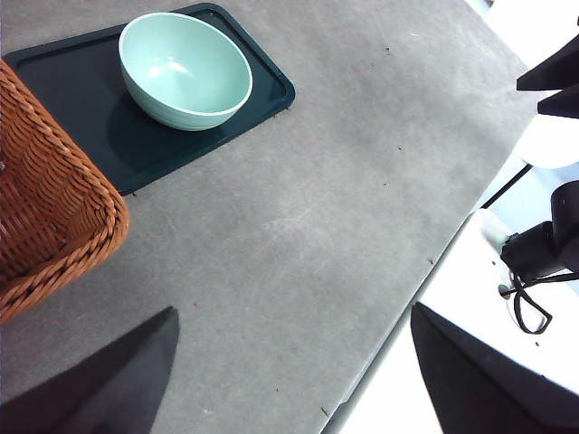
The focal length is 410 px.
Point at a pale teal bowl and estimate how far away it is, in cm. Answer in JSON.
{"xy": [185, 72], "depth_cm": 44.2}
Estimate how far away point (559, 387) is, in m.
0.077
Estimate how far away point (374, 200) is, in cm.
48.7
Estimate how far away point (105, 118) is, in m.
0.381
